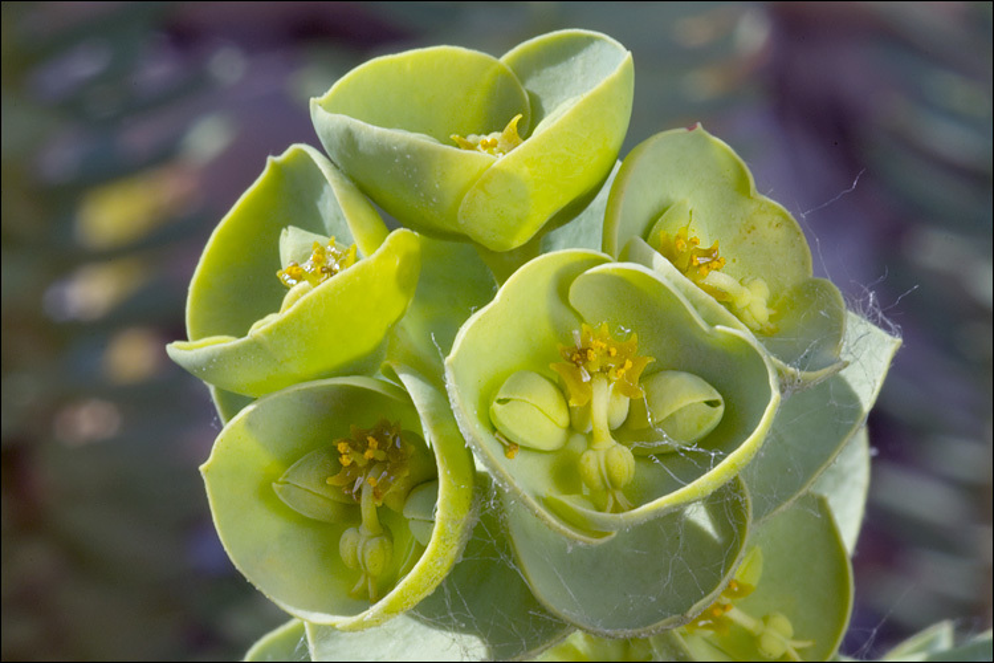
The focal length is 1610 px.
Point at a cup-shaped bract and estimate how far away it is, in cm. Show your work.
Pixel: (599, 393)
Opposite edges: (453, 350), (764, 435)
Size in pixels = √((764 − 453)² + (435 − 350)²) = 322 px
Actual size ≈ 1.3 cm
Distance from the camera = focal length × actual size ÷ size in pixels = 1610 × 1.3 ÷ 322 = 6.5 cm
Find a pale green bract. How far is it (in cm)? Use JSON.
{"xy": [483, 102], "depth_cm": 7.1}
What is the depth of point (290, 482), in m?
0.066
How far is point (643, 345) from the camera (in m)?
0.066
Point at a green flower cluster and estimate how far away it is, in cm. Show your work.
Pixel: (529, 381)
Opposite edges: (216, 232), (852, 535)
Size in pixels = √((852 − 216)² + (535 − 232)²) = 704 px
Actual size ≈ 2.9 cm
Distance from the camera = focal length × actual size ÷ size in pixels = 1610 × 2.9 ÷ 704 = 6.6 cm
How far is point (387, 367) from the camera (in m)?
0.068
